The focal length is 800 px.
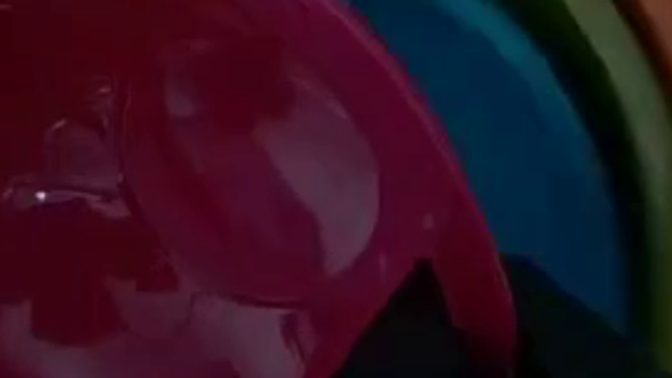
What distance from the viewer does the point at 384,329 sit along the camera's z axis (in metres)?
0.081

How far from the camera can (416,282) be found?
9.3 cm

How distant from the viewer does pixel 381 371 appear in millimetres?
71

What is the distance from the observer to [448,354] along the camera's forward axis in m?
0.075

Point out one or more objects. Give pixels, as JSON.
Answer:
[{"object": "small magenta bowl", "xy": [95, 169]}, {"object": "blue bowl", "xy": [512, 119]}]

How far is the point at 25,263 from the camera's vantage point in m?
0.139

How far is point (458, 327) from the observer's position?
3.31 inches

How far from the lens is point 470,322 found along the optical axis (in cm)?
8.7
